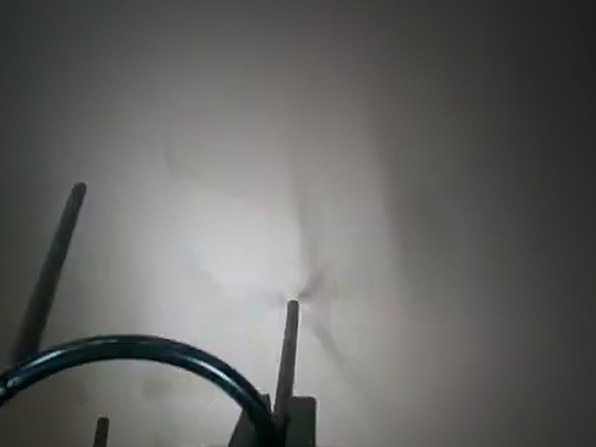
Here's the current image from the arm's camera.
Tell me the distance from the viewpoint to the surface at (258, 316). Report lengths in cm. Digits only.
26.6
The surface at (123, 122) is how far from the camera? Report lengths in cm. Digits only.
27.5
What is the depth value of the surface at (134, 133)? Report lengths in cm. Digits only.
27.5
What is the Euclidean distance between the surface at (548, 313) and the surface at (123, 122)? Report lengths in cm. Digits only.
23.4
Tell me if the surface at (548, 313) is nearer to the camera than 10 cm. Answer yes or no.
no
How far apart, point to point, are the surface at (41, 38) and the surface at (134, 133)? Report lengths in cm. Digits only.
7.2
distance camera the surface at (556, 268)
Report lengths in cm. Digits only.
24.6
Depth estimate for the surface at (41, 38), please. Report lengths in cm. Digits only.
28.1
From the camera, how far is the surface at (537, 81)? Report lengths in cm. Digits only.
24.6
